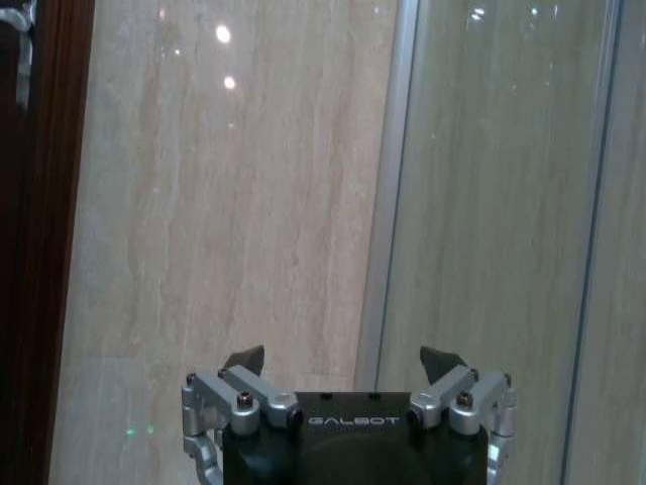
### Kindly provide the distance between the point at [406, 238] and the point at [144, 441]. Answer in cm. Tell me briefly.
Straight line: 51.4 cm.

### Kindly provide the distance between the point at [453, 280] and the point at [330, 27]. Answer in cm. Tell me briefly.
Straight line: 41.0 cm.

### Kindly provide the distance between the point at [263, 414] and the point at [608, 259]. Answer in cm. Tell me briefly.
Straight line: 29.7 cm.

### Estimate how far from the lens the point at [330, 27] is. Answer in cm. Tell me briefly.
The point at [330, 27] sits about 60.3 cm away.

